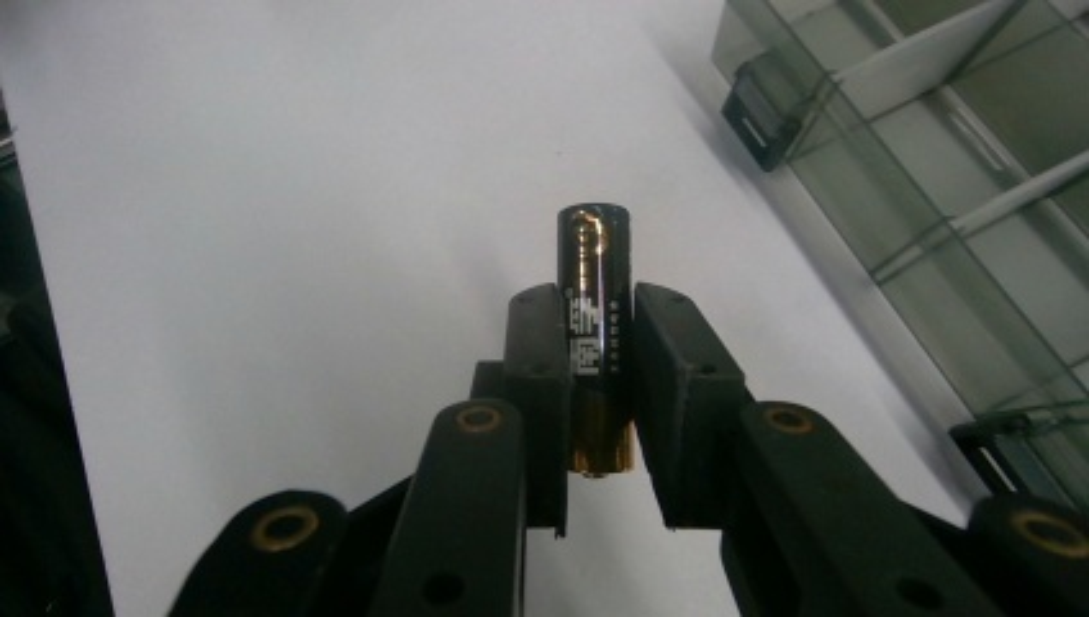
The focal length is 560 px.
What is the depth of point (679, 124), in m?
0.193
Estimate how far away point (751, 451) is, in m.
0.062
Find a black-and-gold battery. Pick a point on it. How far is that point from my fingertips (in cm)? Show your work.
Where the fingertips would meet: pixel (587, 340), depth ≈ 11.2 cm
Black-and-gold battery: pixel (594, 235), depth ≈ 9.5 cm
Ahead = object depth - fingertip depth = 9.5 - 11.2 = -1.7 cm
Right of the fingertips ≈ 0.0 cm
Down from the fingertips ≈ -1.9 cm
Total distance = sqrt(ahead^2 + right^2 + down^2) = sqrt((-1.7)^2 + 0.0^2 + (-1.9)^2) = 2.5 cm
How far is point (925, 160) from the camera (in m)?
0.181
